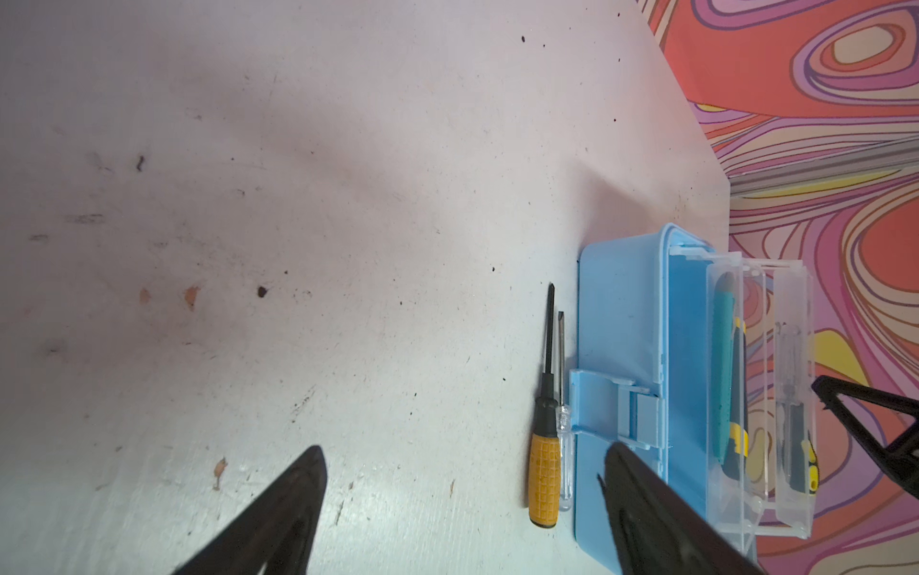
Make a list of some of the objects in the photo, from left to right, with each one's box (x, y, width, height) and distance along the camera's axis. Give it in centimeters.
yellow handled screwdriver: [528, 284, 32, 245], 22.8 cm
clear handled screwdriver: [556, 311, 18, 200], 25.6 cm
blue plastic toolbox: [569, 224, 241, 350], 24.1 cm
clear plastic tray: [670, 247, 100, 307], 28.9 cm
teal plastic tool: [711, 273, 24, 192], 28.2 cm
clear plastic tray: [749, 260, 70, 279], 31.6 cm

